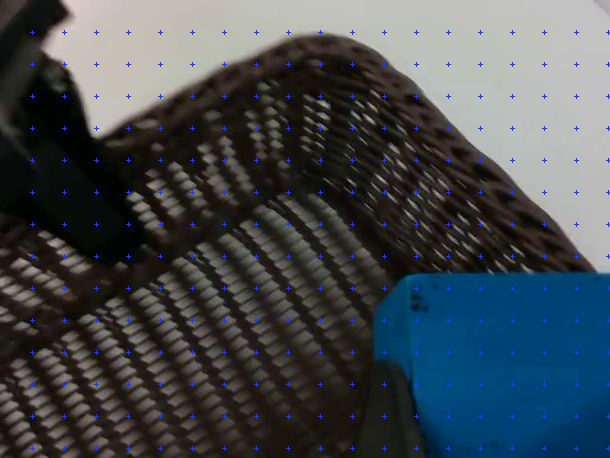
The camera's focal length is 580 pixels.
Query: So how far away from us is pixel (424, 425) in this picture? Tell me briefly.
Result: Looks like 3.7 in.
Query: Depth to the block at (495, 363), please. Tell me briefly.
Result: Close to 3.8 in.
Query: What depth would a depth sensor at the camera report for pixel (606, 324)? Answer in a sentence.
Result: Its depth is about 4.0 in.
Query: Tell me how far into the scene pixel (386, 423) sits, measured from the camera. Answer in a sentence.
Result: It's about 3.5 in away.
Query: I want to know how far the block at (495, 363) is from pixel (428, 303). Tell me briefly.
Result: Approximately 0.6 in.
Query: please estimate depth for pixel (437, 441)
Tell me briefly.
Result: Roughly 3.7 in.
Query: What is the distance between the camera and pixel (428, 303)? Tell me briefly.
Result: Approximately 4.0 in.
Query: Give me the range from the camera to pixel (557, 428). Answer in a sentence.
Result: It's roughly 3.7 in from the lens.
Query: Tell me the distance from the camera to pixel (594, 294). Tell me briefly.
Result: Estimated at 4.0 in.
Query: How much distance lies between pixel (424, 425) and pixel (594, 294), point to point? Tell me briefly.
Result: Estimated: 1.5 in.
